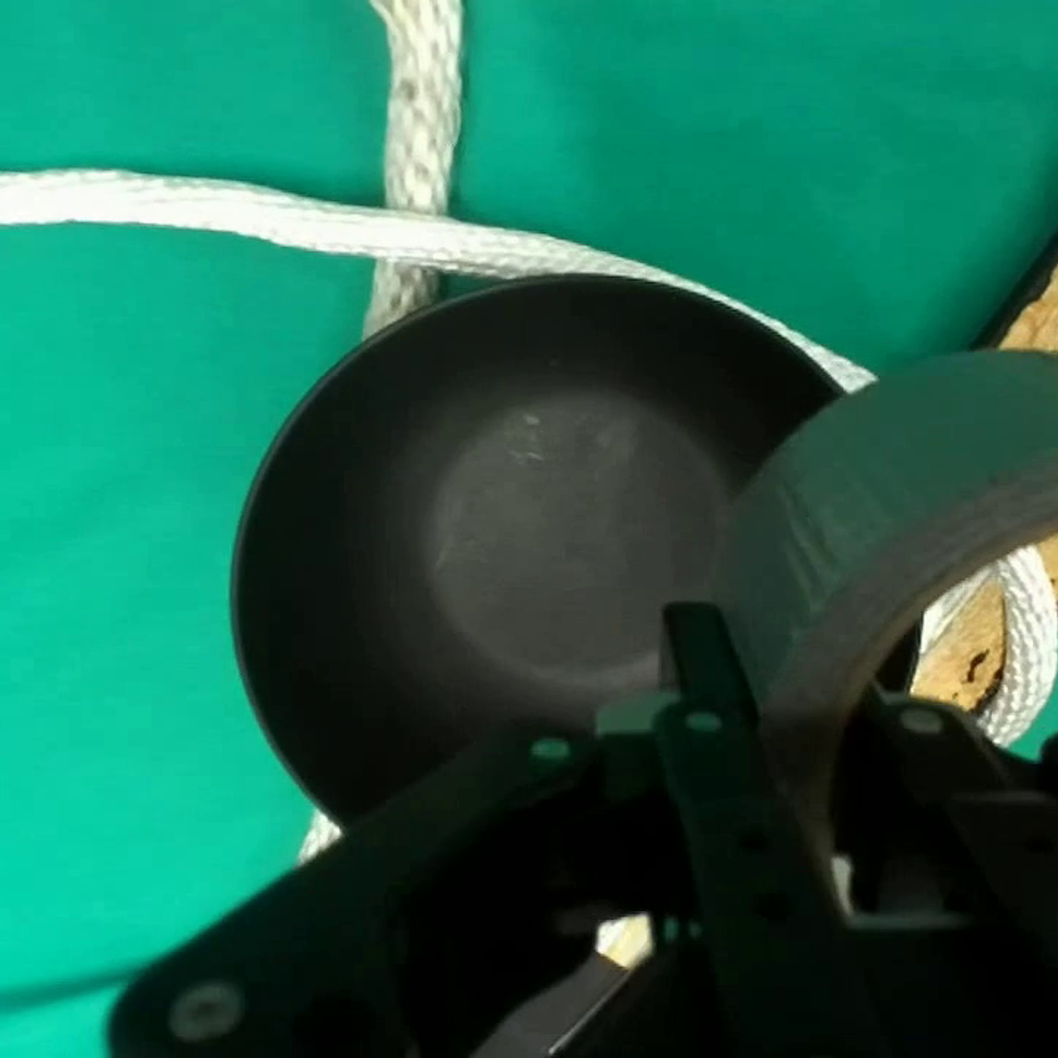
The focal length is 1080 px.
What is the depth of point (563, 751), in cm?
11.9
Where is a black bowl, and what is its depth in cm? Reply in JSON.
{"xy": [515, 457], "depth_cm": 31.2}
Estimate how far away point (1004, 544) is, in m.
0.12
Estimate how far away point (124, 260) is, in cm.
30.2
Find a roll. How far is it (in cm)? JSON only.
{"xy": [998, 450], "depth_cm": 12.8}
